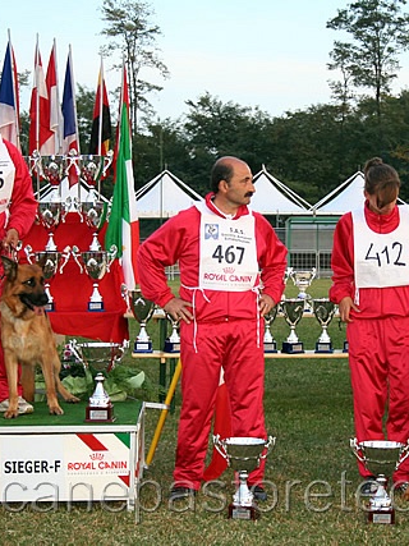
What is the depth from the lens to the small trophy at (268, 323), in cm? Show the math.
Edges: (273, 307), (273, 353)
Real size parallel to the image plane: about 35.8 cm
Size in pixels = 353 - 307 = 46 px
Focal length: about 980 px
Depth = focal length * real size / size in pixels = 980 * 35.8 / 46 = 762.7 cm
